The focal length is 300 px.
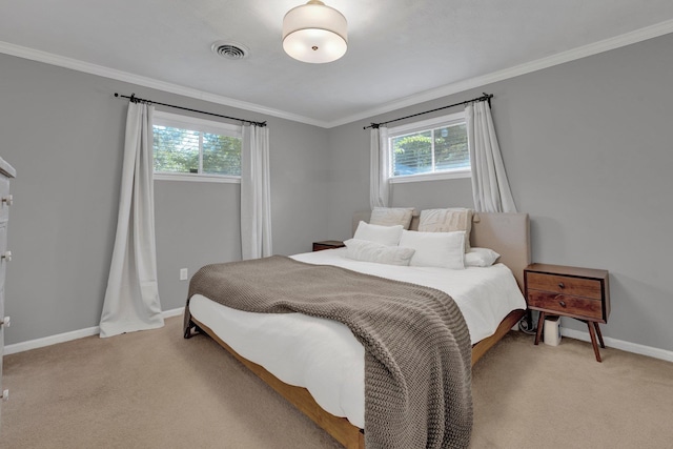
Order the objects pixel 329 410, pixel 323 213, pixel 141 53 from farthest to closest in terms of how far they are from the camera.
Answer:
pixel 323 213 > pixel 141 53 > pixel 329 410

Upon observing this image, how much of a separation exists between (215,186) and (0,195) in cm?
260

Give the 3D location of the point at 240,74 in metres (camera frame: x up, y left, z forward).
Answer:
(1.44, 0.92, 2.92)

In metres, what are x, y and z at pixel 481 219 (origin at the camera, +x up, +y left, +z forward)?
(0.05, -1.40, 2.95)

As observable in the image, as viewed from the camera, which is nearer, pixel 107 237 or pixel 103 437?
pixel 103 437

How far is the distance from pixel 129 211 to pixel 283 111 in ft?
7.17

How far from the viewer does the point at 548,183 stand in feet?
8.86

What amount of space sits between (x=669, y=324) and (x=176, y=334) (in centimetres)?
388

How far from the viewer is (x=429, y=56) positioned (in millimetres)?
2611

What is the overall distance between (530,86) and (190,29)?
2882 millimetres

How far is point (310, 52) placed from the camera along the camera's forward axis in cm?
192

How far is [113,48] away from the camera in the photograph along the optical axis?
2436mm

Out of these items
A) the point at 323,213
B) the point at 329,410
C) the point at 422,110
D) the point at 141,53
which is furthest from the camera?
the point at 323,213

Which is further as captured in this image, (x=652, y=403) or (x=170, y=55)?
(x=170, y=55)

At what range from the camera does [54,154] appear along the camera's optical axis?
2.56 m

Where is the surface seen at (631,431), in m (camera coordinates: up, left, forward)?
(-1.01, -1.44, 1.49)

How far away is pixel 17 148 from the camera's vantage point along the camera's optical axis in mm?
2410

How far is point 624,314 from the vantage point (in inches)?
93.6

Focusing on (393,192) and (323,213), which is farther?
(323,213)

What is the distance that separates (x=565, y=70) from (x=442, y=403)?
2.88 meters

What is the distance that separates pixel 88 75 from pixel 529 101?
157 inches

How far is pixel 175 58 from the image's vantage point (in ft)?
8.50

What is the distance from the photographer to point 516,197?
2883 millimetres
